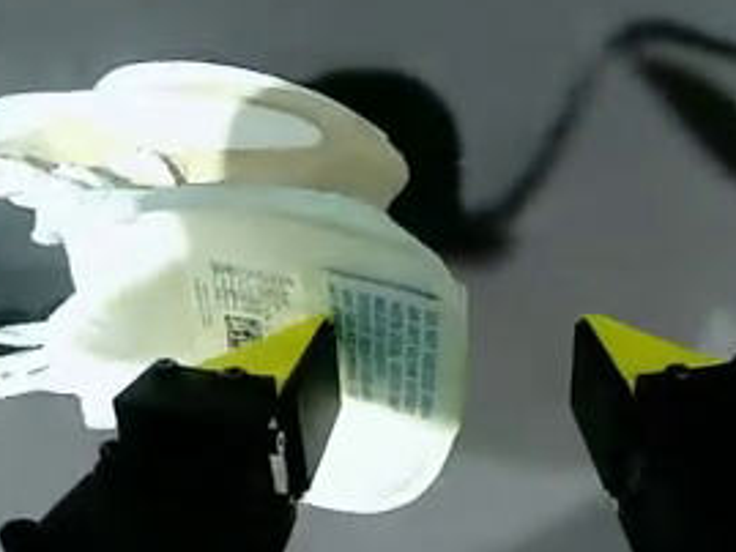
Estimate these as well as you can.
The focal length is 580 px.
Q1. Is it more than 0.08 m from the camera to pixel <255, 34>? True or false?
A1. True

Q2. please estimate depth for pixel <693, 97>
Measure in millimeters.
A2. 210 mm

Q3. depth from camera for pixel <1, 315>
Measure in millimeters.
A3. 221 mm

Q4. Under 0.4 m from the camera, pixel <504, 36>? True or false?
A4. True

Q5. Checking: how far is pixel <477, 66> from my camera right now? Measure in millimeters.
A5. 202 mm

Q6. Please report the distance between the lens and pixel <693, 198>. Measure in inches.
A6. 9 in

